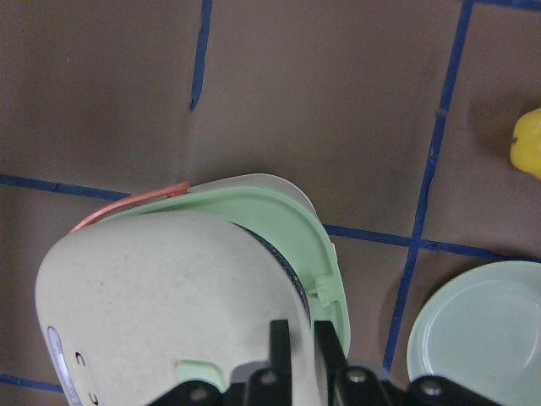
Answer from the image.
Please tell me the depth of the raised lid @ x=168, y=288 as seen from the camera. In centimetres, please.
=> 19.3 cm
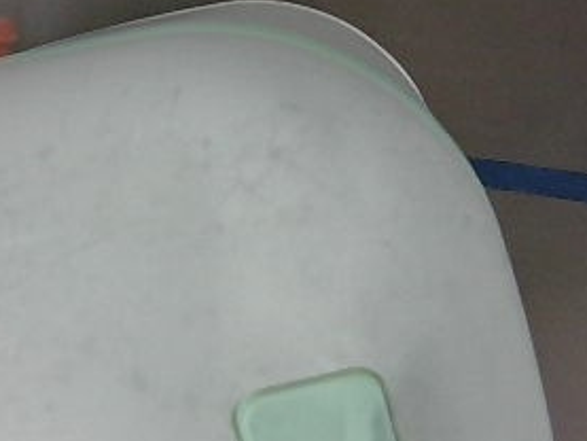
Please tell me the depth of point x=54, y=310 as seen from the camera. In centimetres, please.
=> 16.2 cm
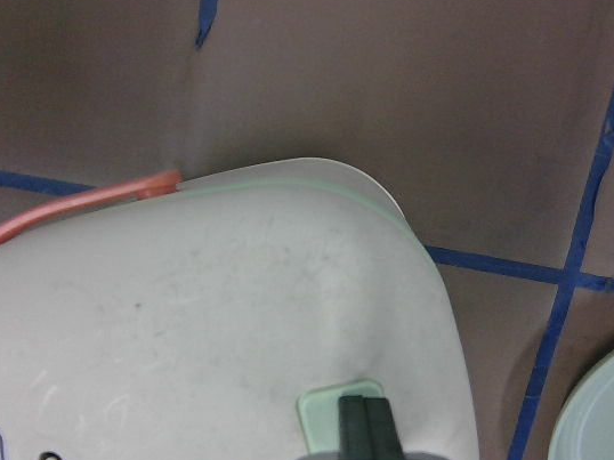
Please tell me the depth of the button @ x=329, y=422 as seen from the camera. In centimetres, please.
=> 15.6 cm
